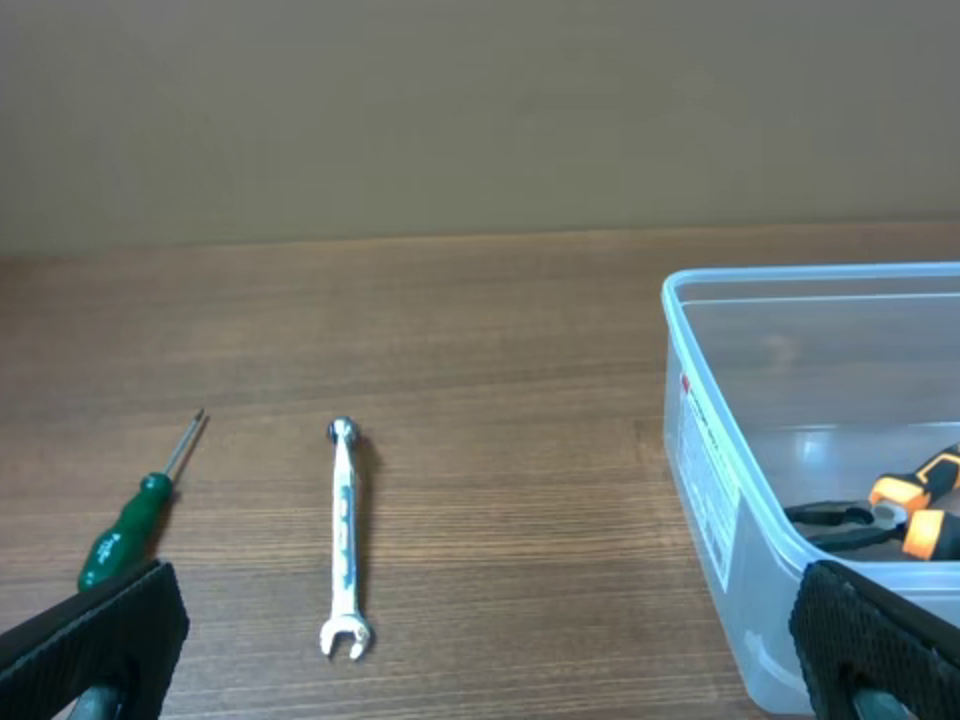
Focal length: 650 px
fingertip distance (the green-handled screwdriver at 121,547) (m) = 0.269
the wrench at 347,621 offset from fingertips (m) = left 0.061, down 0.144 and forward 0.124
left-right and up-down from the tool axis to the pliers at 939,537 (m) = right 0.193 and down 0.119
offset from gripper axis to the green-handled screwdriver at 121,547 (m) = left 0.172 and down 0.135
